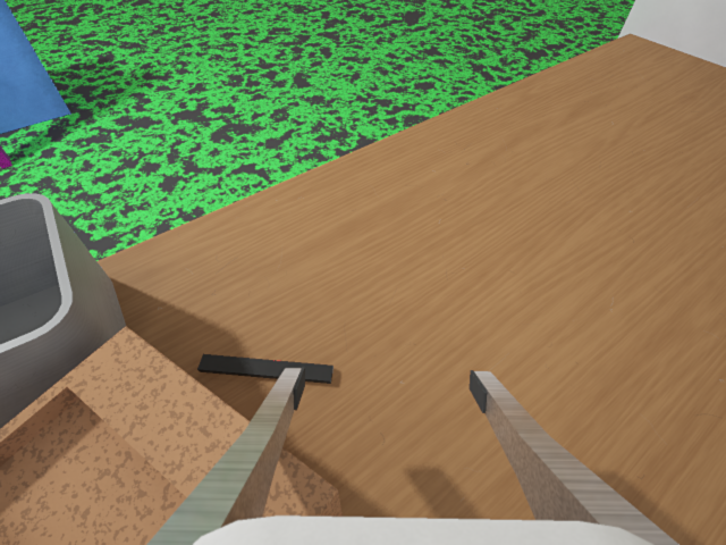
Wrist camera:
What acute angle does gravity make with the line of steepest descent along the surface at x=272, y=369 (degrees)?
88°.
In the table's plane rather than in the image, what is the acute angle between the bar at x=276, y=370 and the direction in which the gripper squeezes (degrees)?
4°.
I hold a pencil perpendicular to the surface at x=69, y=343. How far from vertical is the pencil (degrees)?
90°.
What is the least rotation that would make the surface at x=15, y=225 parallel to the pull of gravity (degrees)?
0°.
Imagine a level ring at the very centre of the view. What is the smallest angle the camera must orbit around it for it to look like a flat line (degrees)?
51°.
